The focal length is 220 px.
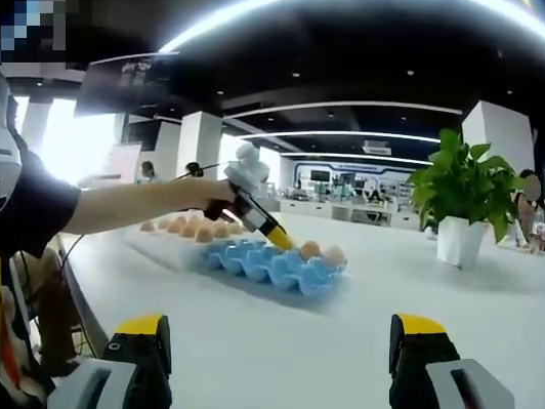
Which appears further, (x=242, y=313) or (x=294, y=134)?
(x=294, y=134)

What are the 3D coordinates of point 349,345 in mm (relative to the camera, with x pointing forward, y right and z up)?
(176, 78, -144)

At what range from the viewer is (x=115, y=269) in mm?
299

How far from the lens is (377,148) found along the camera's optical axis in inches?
203.14

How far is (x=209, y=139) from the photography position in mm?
4534

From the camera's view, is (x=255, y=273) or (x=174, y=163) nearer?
(x=255, y=273)

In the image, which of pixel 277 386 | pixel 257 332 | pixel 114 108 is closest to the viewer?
pixel 277 386

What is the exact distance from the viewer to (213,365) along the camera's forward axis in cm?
14.3

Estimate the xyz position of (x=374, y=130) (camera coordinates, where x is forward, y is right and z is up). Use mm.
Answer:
(4514, 2389, 1784)

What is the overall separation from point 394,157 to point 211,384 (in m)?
6.107

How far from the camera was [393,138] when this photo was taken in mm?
4830

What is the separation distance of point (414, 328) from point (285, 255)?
0.295 m

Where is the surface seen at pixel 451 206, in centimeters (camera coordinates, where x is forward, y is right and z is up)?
(39.5, 43.4, 0.2)

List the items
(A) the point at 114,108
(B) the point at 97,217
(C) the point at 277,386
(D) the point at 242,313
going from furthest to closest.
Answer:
(A) the point at 114,108, (B) the point at 97,217, (D) the point at 242,313, (C) the point at 277,386

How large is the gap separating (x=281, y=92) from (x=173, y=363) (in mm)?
3925

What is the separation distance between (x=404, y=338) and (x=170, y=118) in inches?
223.31

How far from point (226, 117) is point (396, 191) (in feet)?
15.350

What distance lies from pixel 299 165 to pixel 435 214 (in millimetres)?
5692

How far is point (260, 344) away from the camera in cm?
18.0

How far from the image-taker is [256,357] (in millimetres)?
161

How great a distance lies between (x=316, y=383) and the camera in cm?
12.7

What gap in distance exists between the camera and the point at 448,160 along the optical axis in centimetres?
39.3

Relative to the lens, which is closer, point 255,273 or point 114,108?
point 255,273
